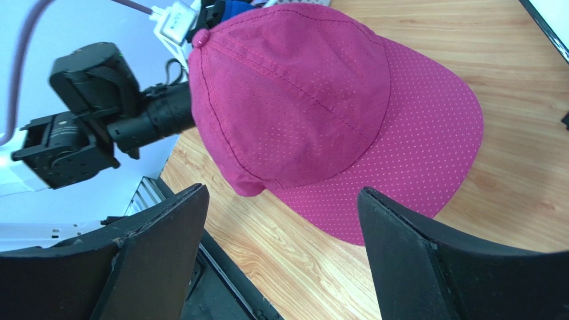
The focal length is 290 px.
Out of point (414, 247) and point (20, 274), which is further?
point (414, 247)

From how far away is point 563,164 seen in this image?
0.823ft

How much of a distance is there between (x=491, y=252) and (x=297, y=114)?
140mm

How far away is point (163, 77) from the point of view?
2.357 ft

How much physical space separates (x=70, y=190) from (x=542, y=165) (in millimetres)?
889

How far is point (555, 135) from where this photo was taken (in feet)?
0.85

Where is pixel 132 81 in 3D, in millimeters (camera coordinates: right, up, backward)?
(-157, 82, -301)

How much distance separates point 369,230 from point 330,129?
0.09 m

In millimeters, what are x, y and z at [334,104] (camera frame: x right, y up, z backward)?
(36, 36, -192)

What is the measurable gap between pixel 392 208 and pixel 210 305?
1.516 feet

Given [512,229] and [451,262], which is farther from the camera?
[512,229]

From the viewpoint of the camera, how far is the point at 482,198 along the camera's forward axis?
281mm

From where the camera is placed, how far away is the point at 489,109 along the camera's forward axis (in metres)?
0.30

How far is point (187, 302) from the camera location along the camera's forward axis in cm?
50.8

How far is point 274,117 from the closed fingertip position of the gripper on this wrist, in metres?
0.06

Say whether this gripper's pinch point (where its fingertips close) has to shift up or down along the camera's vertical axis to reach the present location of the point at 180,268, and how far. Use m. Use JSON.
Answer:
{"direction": "down", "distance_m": 0.027}

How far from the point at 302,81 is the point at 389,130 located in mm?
76

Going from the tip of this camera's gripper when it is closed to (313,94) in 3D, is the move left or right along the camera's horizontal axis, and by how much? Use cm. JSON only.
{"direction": "right", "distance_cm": 2.2}

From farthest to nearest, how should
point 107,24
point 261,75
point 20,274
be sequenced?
point 107,24
point 261,75
point 20,274

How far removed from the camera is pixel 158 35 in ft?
1.02

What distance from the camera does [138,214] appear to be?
10.1cm

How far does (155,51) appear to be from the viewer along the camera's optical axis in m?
0.69

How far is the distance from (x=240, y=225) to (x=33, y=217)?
0.56 m

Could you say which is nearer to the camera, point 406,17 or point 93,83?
point 93,83

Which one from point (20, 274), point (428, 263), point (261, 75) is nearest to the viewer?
point (20, 274)

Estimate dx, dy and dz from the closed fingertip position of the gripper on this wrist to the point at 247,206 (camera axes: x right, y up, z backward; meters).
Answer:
(-0.057, -0.064, -0.348)

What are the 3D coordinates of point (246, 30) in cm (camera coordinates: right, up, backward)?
(-2.3, 9.0, -19.8)
